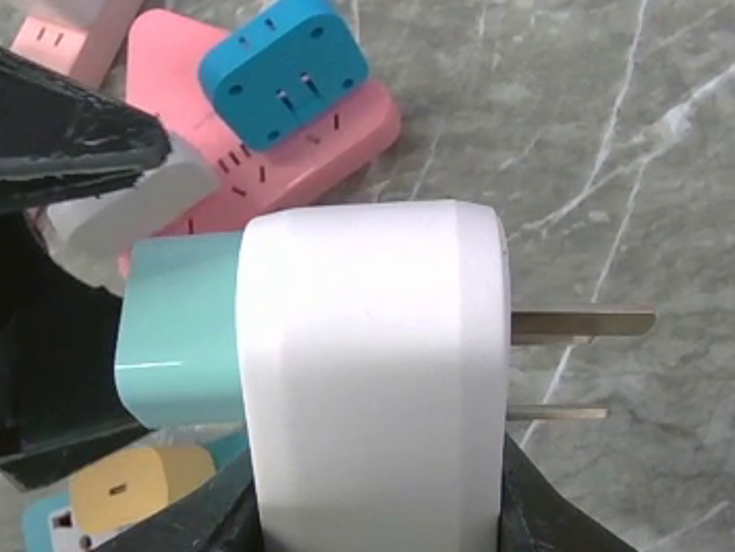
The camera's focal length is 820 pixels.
line length the blue cube at (289, 100) to the adapter at (372, 474) = 11.0 in
distance between point (316, 499) and the plug at (177, 355) = 3.1 in
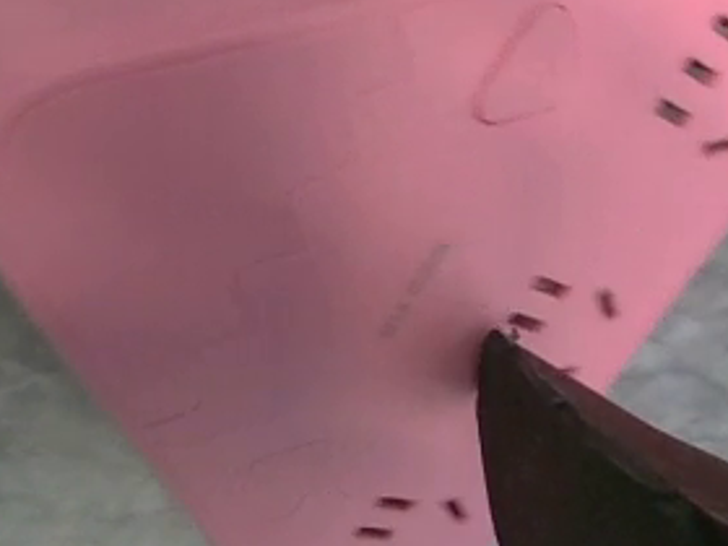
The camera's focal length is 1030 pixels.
line length the pink triangular socket block at (414, 271) to point (11, 53) = 2.3 in
distance between point (477, 74) and point (510, 453) = 1.9 in
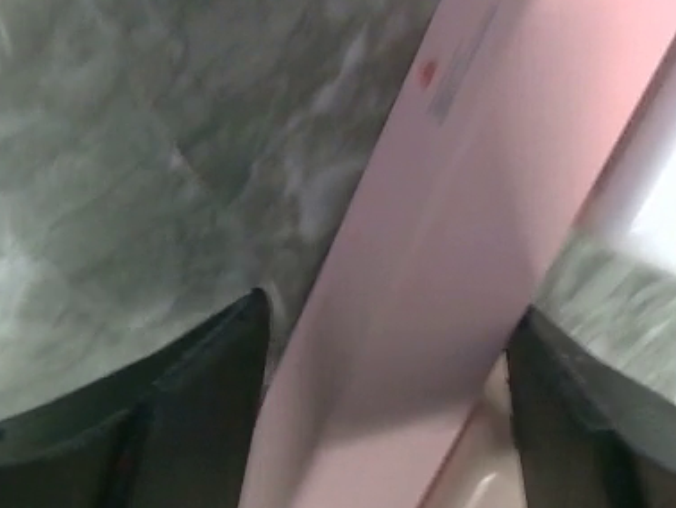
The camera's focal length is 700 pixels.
line length the pink socket strip at (471, 156) to point (278, 34) = 1.9 in
distance between point (557, 147) and point (120, 165) = 3.2 in
